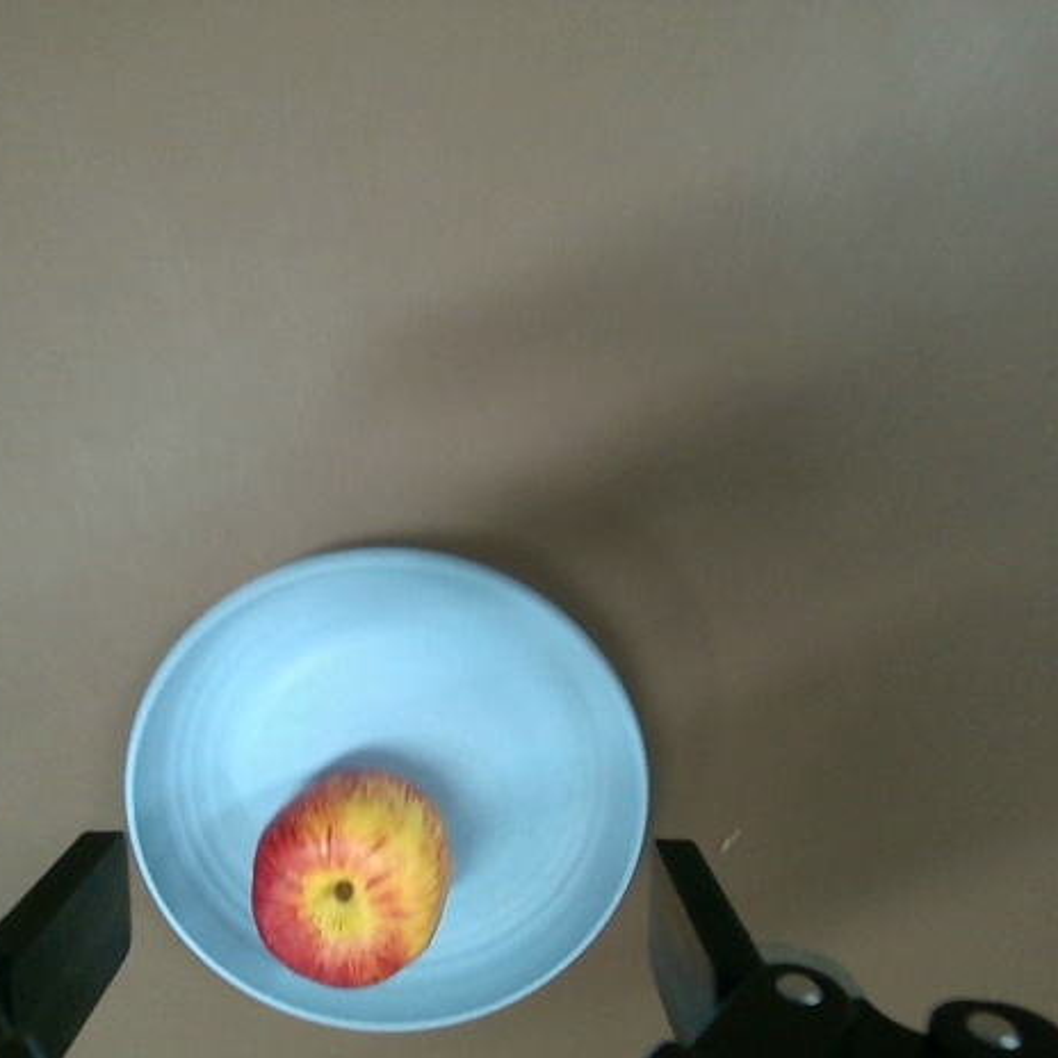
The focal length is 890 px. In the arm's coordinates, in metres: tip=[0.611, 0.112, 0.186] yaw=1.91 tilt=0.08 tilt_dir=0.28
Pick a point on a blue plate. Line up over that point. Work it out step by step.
Blue plate: at (422, 666)
Where the gripper would land: (423, 639)
Error right in the image ≈ -0.001 m
Error up in the image ≈ -0.011 m
Image right, in the arm's axes = (cos(yaw), sin(yaw)) = (cos(1.91), sin(1.91)) = (-0.333, 0.943)
Image up, in the arm's axes = (-sin(yaw), cos(yaw)) = (-0.943, -0.333)
Move = error right × image right + error up × image up = -0.001 × (-0.333, 0.943) + (-0.011) × (-0.943, -0.333) = (0.011, 0.003) m
Goal = tip + move = (0.611, 0.112) + (0.011, 0.003) = (0.622, 0.115) m
Length of the move = √(0.011² + 0.003²) = 0.011 m
Lined up already (within 0.02 m)? 0.011 < 0.02, so yes
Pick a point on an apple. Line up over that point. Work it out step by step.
Apple: at (352, 865)
Where the gripper would land: (423, 639)
Error right in the image ≈ -0.025 m
Error up in the image ≈ -0.067 m
Image right, in the arm's axes = (cos(yaw), sin(yaw)) = (cos(1.91), sin(1.91)) = (-0.333, 0.943)
Image up, in the arm's axes = (-sin(yaw), cos(yaw)) = (-0.943, -0.333)
Move = error right × image right + error up × image up = -0.025 × (-0.333, 0.943) + (-0.067) × (-0.943, -0.333) = (0.072, -0.001) m
Goal = tip + move = (0.611, 0.112) + (0.072, -0.001) = (0.683, 0.111) m
Length of the move = √(0.072² + (-0.001)²) = 0.072 m
Lined up already (within 0.02 m)? 0.072 ≥ 0.02, so no
